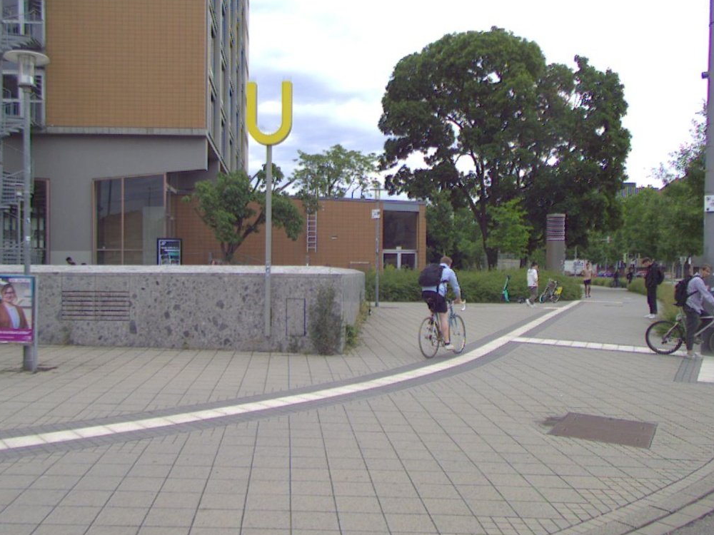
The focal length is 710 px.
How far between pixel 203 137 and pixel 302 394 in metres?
27.7

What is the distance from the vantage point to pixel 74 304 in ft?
39.7

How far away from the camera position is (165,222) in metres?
37.0

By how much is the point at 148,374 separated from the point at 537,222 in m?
46.1

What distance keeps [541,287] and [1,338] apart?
27.7 m

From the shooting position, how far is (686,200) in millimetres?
20481

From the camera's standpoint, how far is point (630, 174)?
2117 inches

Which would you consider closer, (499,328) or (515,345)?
(515,345)

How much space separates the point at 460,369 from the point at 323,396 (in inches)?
125

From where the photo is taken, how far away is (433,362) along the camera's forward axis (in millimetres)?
11081

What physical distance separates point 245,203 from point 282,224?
5843 millimetres

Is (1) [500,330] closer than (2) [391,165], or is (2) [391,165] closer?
(1) [500,330]

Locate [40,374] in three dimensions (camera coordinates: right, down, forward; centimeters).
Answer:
(-408, 132, 884)

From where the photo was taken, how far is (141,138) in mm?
33545

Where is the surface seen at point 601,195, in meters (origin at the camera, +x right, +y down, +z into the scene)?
(16.52, -4.73, 49.59)

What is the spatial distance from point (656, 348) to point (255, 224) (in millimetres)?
22944

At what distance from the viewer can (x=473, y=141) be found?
52269 millimetres

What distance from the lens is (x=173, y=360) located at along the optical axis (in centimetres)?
1034

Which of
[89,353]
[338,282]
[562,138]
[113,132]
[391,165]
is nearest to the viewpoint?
[89,353]

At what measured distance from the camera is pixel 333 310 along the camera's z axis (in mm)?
11888

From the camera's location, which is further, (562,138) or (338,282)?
(562,138)

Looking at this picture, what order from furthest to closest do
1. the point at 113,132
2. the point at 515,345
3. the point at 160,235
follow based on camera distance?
the point at 160,235 → the point at 113,132 → the point at 515,345

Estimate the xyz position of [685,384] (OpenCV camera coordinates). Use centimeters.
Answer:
(459, 158, 1024)
